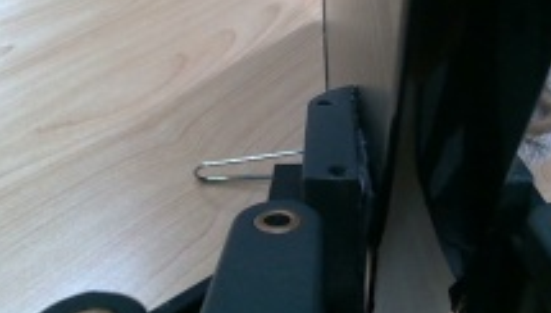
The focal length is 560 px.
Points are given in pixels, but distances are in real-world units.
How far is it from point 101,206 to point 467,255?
23.1 centimetres

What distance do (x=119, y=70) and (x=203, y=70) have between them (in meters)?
0.05

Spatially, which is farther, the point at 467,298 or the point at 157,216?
the point at 157,216

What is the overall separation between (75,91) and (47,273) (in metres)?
0.11

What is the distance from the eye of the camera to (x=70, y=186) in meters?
0.28

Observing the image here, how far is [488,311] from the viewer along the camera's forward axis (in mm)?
83

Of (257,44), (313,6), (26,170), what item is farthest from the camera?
(313,6)

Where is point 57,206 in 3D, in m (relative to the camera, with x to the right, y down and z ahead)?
(-0.101, 0.023, 0.275)

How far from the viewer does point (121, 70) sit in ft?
1.09

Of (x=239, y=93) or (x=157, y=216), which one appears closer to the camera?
(x=157, y=216)

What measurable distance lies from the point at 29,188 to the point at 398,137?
250 millimetres

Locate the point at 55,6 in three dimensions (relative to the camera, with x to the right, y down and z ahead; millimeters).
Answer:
(-133, -92, 351)

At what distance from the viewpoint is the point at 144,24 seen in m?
0.36

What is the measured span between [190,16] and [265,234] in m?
0.32

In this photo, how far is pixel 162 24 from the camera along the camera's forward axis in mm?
364

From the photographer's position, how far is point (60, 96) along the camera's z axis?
1.026 ft

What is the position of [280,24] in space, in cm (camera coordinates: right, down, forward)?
(0.4, -9.4, 39.2)

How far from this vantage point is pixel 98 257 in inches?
10.43

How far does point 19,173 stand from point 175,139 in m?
0.08

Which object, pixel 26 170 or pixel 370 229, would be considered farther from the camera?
pixel 26 170

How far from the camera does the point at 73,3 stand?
1.168ft

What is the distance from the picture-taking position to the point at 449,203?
0.07m

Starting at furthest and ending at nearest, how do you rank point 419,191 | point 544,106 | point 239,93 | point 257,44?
point 257,44
point 239,93
point 544,106
point 419,191
